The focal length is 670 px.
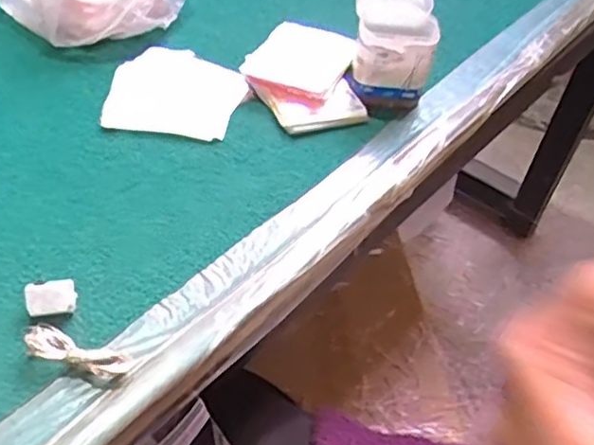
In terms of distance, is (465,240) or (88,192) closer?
(88,192)

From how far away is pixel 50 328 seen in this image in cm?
38.8

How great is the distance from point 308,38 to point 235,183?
0.195 m

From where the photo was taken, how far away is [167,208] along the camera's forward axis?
479mm

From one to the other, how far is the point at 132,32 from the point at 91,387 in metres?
0.360

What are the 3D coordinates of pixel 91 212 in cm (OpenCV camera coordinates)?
(-14.5, -0.7, 47.0)

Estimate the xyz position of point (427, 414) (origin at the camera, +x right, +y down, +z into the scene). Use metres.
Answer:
(0.162, 0.238, 0.828)

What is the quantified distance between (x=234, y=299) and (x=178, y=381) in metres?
0.066

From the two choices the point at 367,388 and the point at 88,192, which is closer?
the point at 88,192

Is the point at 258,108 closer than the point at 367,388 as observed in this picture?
Yes

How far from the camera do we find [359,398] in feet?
2.740

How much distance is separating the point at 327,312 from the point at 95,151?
470 mm

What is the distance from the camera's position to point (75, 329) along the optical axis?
399 mm

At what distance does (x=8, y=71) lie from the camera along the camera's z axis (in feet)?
1.909

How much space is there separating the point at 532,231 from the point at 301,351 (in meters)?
0.681

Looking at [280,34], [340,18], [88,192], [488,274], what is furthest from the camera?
[488,274]

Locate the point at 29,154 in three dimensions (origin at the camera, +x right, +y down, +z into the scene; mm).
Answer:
(-202, -51, 504)

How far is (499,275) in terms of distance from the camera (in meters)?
1.324

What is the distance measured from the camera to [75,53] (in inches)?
23.75

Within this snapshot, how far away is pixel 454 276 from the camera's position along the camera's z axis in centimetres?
130.6

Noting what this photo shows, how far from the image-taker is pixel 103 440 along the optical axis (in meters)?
0.360

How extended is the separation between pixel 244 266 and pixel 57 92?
0.796 ft

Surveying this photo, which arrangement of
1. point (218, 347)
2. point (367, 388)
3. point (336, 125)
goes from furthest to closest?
point (367, 388)
point (336, 125)
point (218, 347)
